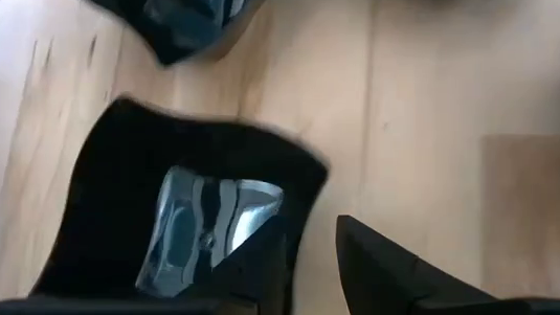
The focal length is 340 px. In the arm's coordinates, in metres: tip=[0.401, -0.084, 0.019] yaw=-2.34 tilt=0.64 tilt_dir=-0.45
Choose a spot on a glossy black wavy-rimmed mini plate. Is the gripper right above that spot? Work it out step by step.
Glossy black wavy-rimmed mini plate: pixel (171, 228)
Spot straight below the gripper: (322, 237)
Offset right in the image ≈ -0.062 m
Offset up in the image ≈ 0.004 m
Image right, in the arm's axes = (cos(yaw), sin(yaw)) = (cos(-2.34), sin(-2.34)) = (-0.696, -0.718)
Image up, in the arm's axes = (-sin(yaw), cos(yaw)) = (0.718, -0.696)
Move = offset right * image right + offset up * image up = -0.062 * (-0.696, -0.718) + 0.004 * (0.718, -0.696) = (0.046, 0.042) m
New position = tip + move = (0.401, -0.084) + (0.046, 0.042) = (0.447, -0.042) m
Distance to move = sqrt(0.046^2 + 0.042^2) = 0.062 m
Lined up (within 0.02 m)? 0.062 >= 0.02, so no
